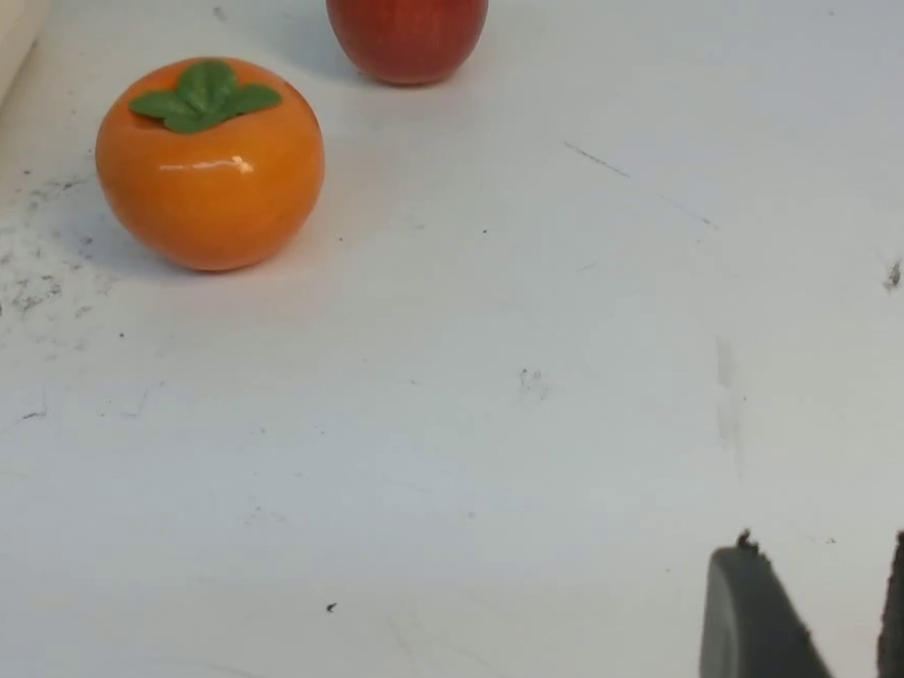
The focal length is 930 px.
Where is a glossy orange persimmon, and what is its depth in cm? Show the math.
Location: (210, 189)
Opposite edges: (115, 102), (307, 217)
Span in the image = √((307 - 115)² + (217 - 102)²) = 224 px
Real span ≈ 8.0 cm
Distance from the camera = focal length × real span / span in the image = 930 × 8.0 / 224 = 33.2 cm
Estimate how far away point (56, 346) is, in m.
0.33
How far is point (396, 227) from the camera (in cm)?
38.6
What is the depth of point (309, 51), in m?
0.51
